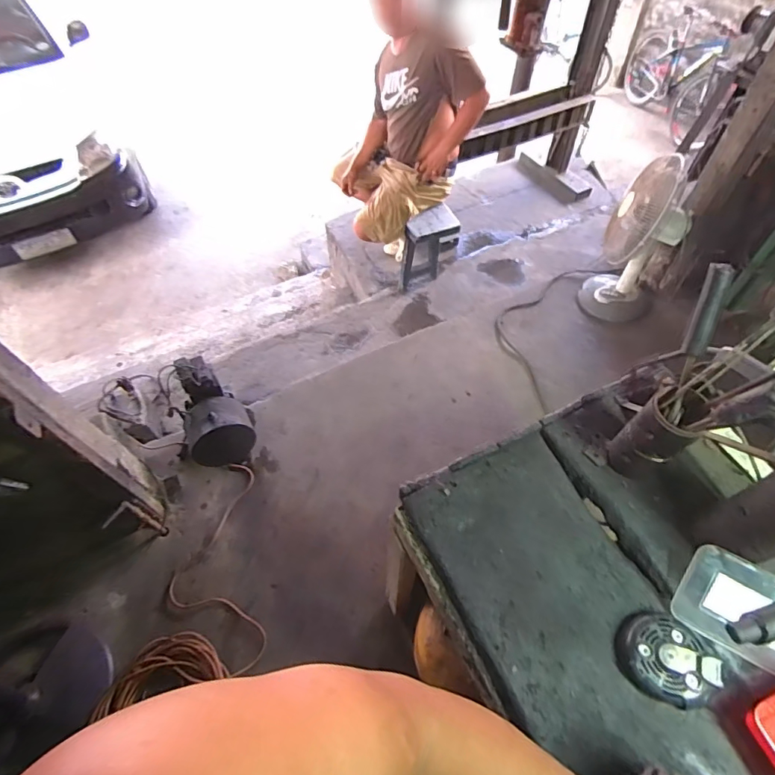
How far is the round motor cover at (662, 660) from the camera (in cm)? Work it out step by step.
Endpoints: (619, 624), (715, 695)
Actual size ≈ 16.0 cm
Apparent size = √((715 − 619)² + (695 − 624)²) = 119 px
Focal length ≈ 470 px
Distance = focal length × actual size / apparent size = 470 × 16.0 / 119 = 63.2 cm
